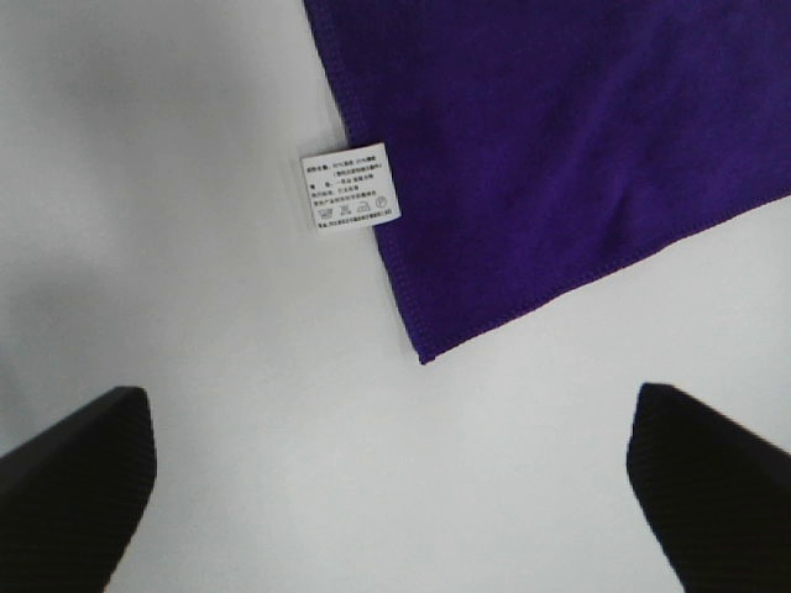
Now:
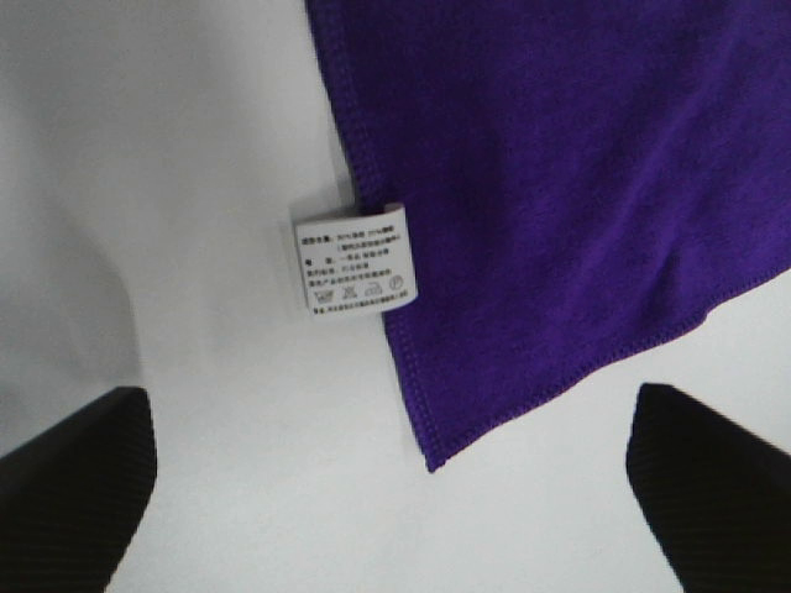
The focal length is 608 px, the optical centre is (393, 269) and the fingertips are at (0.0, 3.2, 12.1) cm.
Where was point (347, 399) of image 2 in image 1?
[350, 301]
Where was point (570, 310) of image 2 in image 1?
[535, 238]
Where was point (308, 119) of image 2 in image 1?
[307, 81]
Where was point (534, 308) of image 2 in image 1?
[503, 234]
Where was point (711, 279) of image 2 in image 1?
[665, 217]
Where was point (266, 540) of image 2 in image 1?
[290, 422]
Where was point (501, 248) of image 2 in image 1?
[469, 183]
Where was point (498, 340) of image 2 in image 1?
[474, 260]
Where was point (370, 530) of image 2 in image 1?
[374, 413]
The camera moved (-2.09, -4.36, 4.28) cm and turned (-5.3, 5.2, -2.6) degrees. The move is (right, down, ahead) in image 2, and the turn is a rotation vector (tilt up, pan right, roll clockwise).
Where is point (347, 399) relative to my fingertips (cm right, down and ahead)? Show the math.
Same point in image 1: (350, 301)
Lens distortion: small
Corrected for the turn = (350, 301) rotated by (5.3, -5.2, 2.6) degrees = (294, 241)
Shift in y = 241 - 399 = -158 px
Pixels from centre = 241 - 269 = -28 px
Depth = (focal length × move down - pixels from centre × move ahead) / shift = (608 × (-4.36) - (-28) × 4.28) / (-158) = (-2650.88 - (-119.84)) / (-158) = -2531.04 / (-158) = 16.0 cm
Right of the camera = (x - centre x) × depth / focal length = (347 - 393) × 16.0 / 608 = -1.2 cm
Down from the camera = (y - centre y) × depth / focal length = (399 - 269) × 16.0 / 608 = 3.4 cm
Offset = (right, down, depth) - fingertips = (-1.2, 3.4, 16.0) - (0.0, 3.2, 12.1) = (-1.2, 0.2, 3.9) cm
Is that point where the fingertips would close? no
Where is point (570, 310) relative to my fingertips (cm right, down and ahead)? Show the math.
Same point in image 1: (535, 238)
Lens distortion: small
Corrected for the turn = (535, 238) rotated by (5.3, -5.2, 2.6) degrees = (481, 187)
Shift in y = 187 - 310 = -123 px
Pixels from centre = 187 - 269 = -82 px
Depth = (focal length × move down - pixels from centre × move ahead) / shift = (608 × (-4.36) - (-82) × 4.28) / (-123) = (-2650.88 - (-350.96)) / (-123) = -2299.92 / (-123) = 18.7 cm
Right of the camera = (x - centre x) × depth / focal length = (570 - 393) × 18.7 / 608 = 5.4 cm
Down from the camera = (y - centre y) × depth / focal length = (310 - 269) × 18.7 / 608 = 1.3 cm
Offset = (right, down, depth) - fingertips = (5.4, 1.3, 18.7) - (0.0, 3.2, 12.1) = (5.4, -1.9, 6.6) cm
Is that point where the fingertips would close? no
